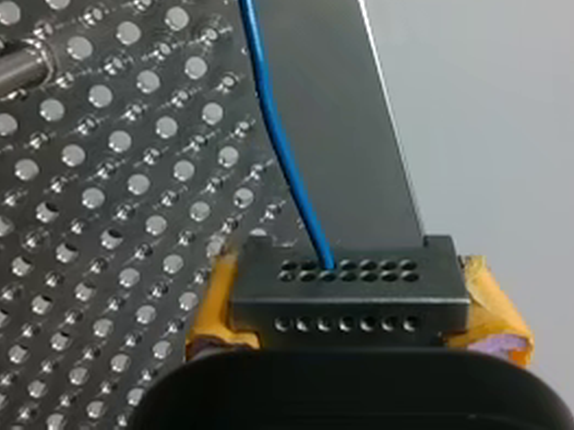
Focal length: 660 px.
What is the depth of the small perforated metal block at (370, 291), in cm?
11.3
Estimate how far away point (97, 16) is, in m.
0.26
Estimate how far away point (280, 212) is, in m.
0.29
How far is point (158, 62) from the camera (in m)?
0.27
